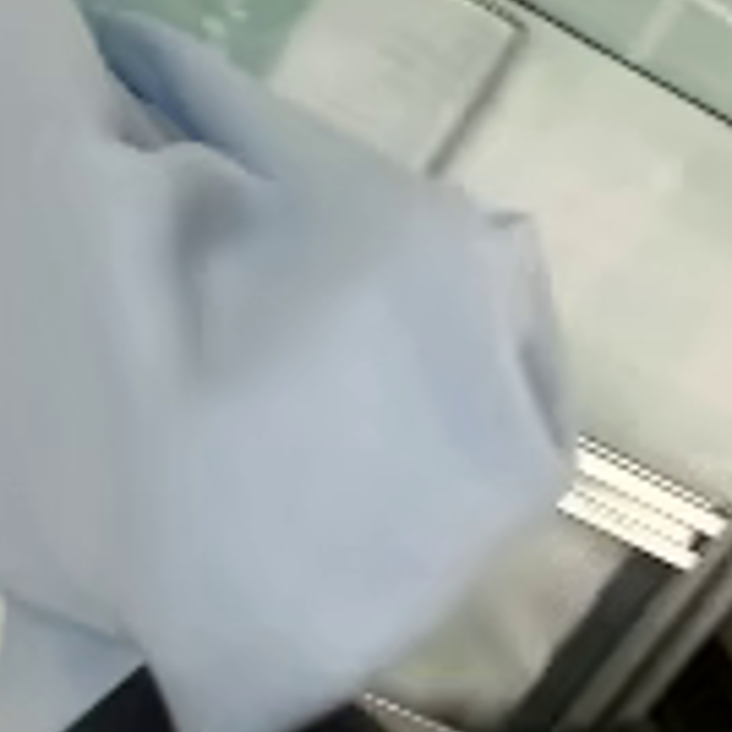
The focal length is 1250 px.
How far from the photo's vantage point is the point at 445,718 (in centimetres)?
44.2

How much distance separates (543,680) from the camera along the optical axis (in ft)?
1.454

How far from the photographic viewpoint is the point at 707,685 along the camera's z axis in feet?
1.468

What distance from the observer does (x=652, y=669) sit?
1.454ft

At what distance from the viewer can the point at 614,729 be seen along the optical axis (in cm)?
44.8

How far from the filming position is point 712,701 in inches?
17.66

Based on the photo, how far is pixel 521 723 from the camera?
446 mm

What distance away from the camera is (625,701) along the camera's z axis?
446mm
